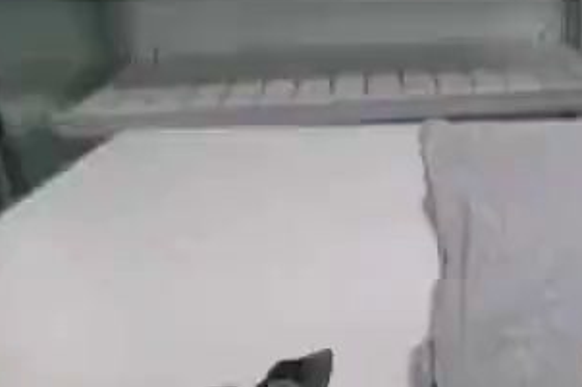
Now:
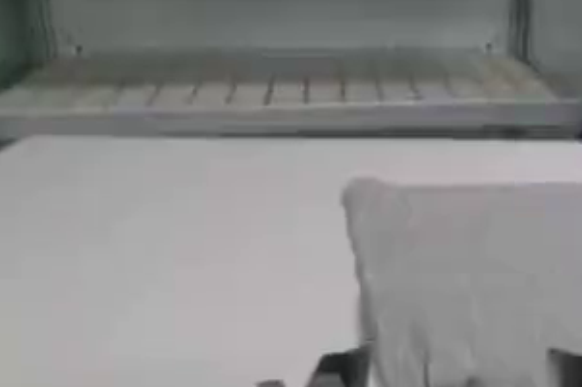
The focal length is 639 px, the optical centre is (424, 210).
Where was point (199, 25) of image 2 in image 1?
[264, 26]
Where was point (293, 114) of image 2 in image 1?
[355, 106]
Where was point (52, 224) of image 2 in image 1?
[158, 203]
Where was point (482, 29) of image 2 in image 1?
[535, 18]
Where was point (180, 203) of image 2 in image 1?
[264, 183]
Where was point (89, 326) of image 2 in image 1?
[200, 284]
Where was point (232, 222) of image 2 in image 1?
[311, 199]
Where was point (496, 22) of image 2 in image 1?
[548, 10]
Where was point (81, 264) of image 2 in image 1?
[187, 235]
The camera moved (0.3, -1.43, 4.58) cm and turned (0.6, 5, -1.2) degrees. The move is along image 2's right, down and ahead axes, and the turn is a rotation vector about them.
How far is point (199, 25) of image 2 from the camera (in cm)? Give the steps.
Same point in image 1: (264, 26)
Lens distortion: small
Corrected for the turn = (264, 26) rotated by (-0.6, -5, 1.2) degrees = (208, 25)
Disparity in x = 208 - 199 = 9 px, too small to triangulate
Depth by eye: about 121.1 cm
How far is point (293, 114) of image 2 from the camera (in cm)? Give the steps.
Same point in image 1: (355, 106)
Lens distortion: small
Corrected for the turn = (355, 106) rotated by (-0.6, -5, 1.2) degrees = (300, 110)
Disparity in x = 300 - 293 = 7 px, too small to triangulate
Depth by eye: about 93.3 cm
